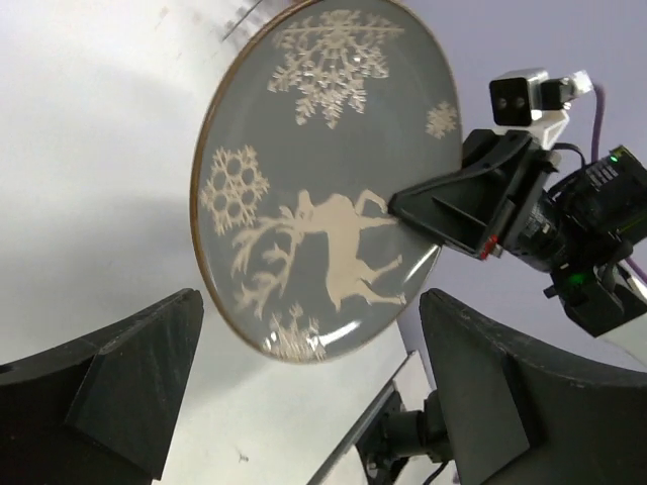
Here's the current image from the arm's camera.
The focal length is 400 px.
### How far is the spot at pixel [136, 246] from where the picture was taken, in centimeters? Digits only.
31.3

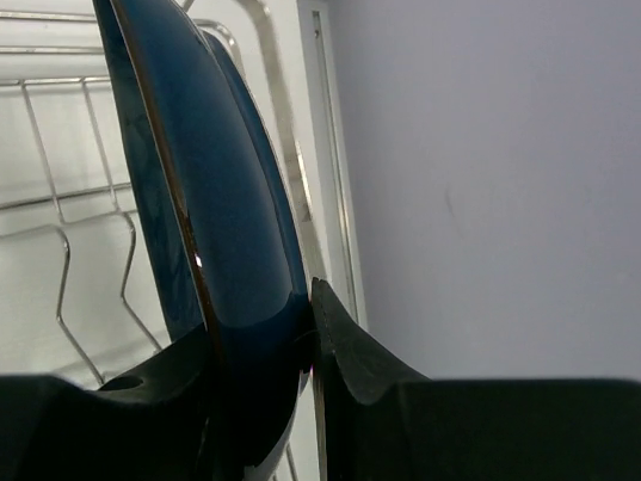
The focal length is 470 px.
### How far is the spot at pixel [122, 321] from where the picture was taken, in centimeters? Digits only.
28.6

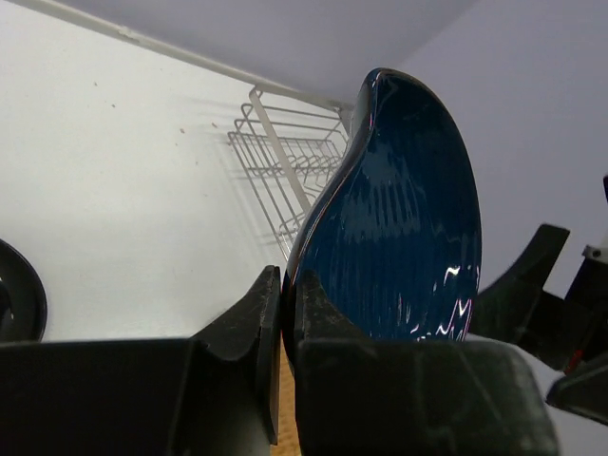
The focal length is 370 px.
### How far is the spot at pixel [572, 233] from where the picture was taken, in centimeters? Digits only.
66.6

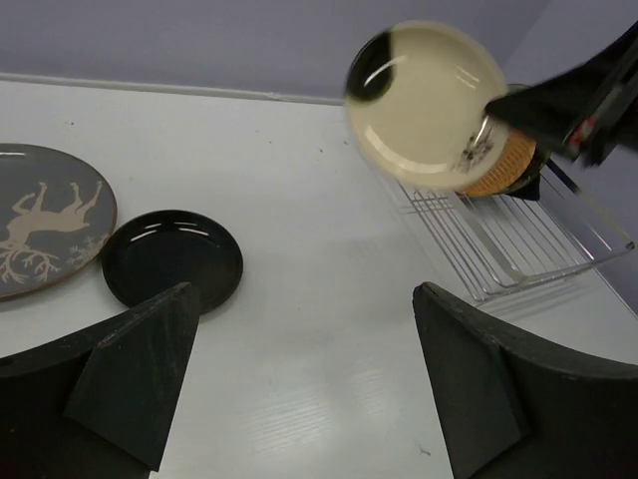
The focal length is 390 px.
### How far is the spot at pixel [468, 378] from where the picture was taken, in centimeters? Digits only.
9.8

